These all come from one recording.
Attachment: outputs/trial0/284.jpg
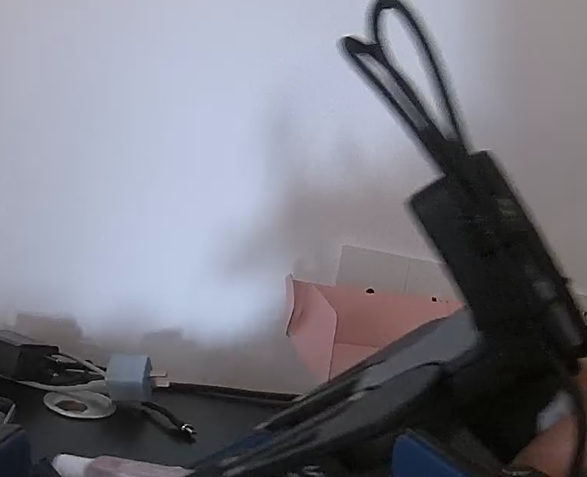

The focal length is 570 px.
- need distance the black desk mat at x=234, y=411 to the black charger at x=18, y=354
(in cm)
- roughly 19.6 centimetres
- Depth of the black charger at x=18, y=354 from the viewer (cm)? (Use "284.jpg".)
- roughly 40.4 centimetres
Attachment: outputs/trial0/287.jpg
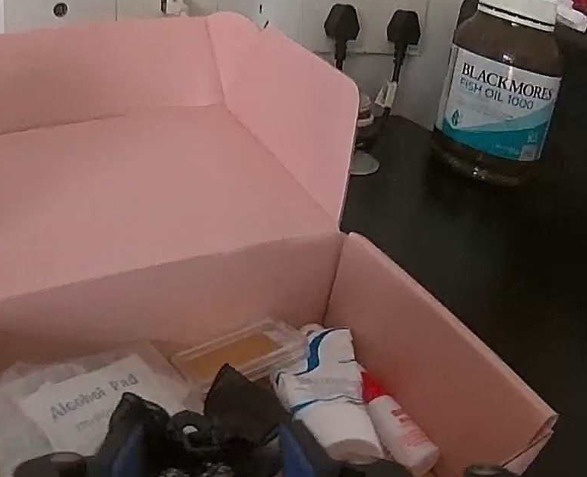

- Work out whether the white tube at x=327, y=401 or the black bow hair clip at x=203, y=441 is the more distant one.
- the white tube
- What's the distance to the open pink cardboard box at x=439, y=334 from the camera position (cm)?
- roughly 19.6 centimetres
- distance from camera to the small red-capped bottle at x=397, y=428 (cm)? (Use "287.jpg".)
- roughly 18.5 centimetres
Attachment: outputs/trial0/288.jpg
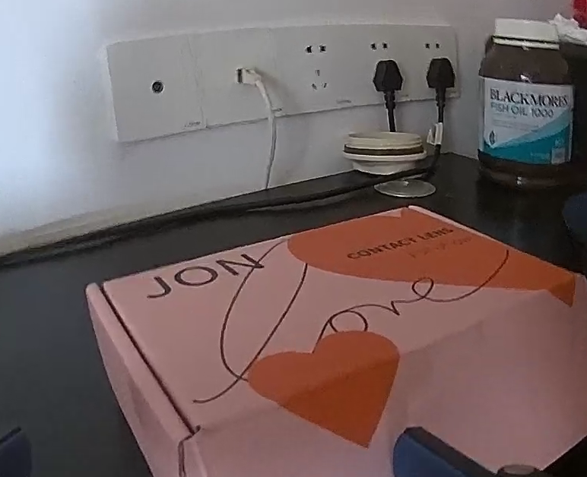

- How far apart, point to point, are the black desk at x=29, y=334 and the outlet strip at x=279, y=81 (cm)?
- roughly 35.4 centimetres
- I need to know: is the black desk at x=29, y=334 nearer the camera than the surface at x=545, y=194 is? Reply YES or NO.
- YES
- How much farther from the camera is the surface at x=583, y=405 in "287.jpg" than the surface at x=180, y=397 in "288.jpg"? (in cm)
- 10.7 centimetres
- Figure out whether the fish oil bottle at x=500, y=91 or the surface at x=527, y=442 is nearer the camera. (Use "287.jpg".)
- the surface at x=527, y=442
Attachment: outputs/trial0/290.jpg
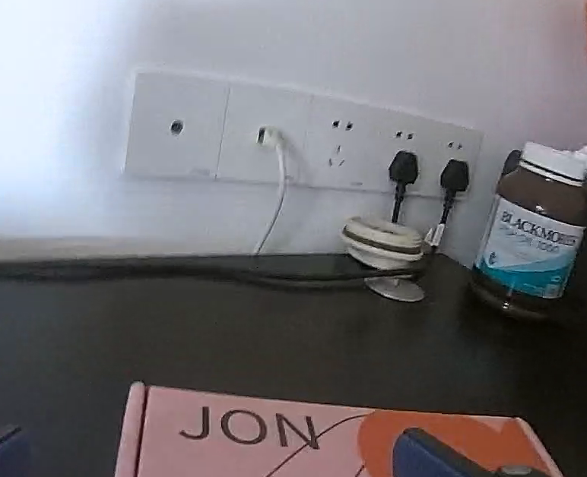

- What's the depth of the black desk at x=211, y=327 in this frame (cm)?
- roughly 39.1 centimetres
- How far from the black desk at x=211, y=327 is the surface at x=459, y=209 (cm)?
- roughly 41.4 centimetres
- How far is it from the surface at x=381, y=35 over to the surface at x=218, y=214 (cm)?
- roughly 25.1 centimetres
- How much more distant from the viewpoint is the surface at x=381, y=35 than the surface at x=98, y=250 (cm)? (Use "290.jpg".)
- roughly 7.8 centimetres
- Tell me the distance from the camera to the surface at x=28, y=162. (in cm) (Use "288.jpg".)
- roughly 44.4 centimetres
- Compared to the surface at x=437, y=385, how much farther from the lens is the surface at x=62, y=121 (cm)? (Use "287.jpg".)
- roughly 6.2 centimetres
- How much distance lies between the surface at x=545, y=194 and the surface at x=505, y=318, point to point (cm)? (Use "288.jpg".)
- roughly 39.3 centimetres
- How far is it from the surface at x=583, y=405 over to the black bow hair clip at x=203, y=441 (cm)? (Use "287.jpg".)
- roughly 21.2 centimetres
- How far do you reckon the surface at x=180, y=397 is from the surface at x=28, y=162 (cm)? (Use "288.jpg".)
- roughly 37.2 centimetres
